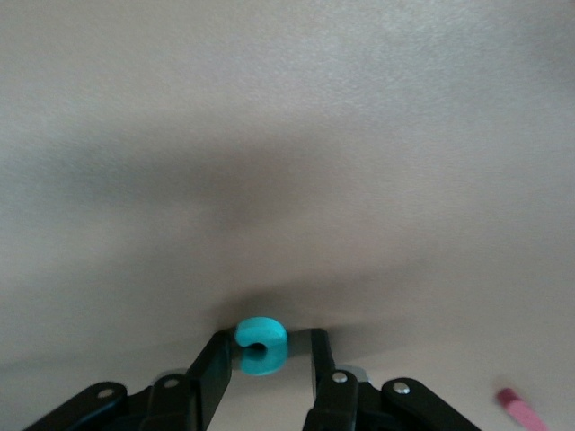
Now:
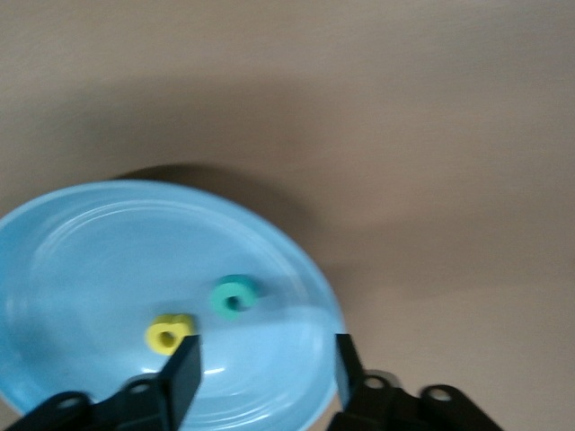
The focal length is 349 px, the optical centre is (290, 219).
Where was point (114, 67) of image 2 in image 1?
out of view
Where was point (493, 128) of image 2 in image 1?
[22, 389]
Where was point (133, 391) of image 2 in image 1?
on the gripper
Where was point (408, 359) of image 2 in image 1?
out of view
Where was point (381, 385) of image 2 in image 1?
on the gripper
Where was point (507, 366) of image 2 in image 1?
out of view
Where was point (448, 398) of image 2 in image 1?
on the gripper
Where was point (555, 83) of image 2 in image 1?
[62, 347]
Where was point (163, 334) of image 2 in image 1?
out of view
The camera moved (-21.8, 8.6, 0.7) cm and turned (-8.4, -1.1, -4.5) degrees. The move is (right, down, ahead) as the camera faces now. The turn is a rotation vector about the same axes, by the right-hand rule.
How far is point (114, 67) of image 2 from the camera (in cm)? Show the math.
In image 1: out of view, so can't triangulate
Depth by eye: about 14.9 cm
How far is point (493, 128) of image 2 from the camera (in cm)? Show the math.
In image 1: (22, 389)
Lens distortion: small
Corrected for the turn = (22, 389) rotated by (8.4, 1.1, 4.5) degrees = (36, 308)
Disparity in x = 36 - 493 = -457 px
Pixels from centre = 36 - 290 = -254 px
Depth = (focal length * move right - pixels from centre * move ahead) / disparity = (349 * (-21.8) - (-254) * 0.7) / (-457) = (-7608.2 - (-177.8)) / (-457) = -7430.4 / (-457) = 16.3 cm
